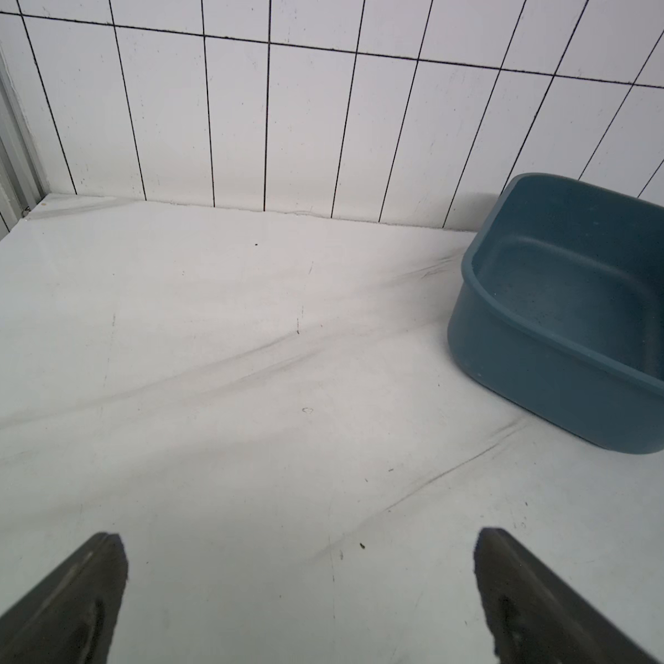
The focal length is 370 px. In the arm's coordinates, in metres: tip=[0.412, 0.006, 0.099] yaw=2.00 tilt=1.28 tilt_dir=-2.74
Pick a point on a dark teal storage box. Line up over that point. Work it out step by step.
Dark teal storage box: pixel (600, 323)
Spot straight below the gripper: (263, 622)
Offset right in the picture ≈ 0.272 m
Offset up in the picture ≈ 0.195 m
Picture right, in the arm's axes = (cos(yaw), sin(yaw)) = (cos(2.00), sin(2.00)) = (-0.416, 0.909)
Picture up, in the arm's axes = (-sin(yaw), cos(yaw)) = (-0.909, -0.416)
Move = offset right × picture right + offset up × picture up = 0.272 × (-0.416, 0.909) + 0.195 × (-0.909, -0.416) = (-0.290, 0.166) m
Target = tip + move = (0.412, 0.006) + (-0.290, 0.166) = (0.122, 0.172) m
Distance to move = √((-0.290)² + 0.166²) = 0.334 m
Lined up already (within 0.02 m)? 0.334 ≥ 0.02, so no
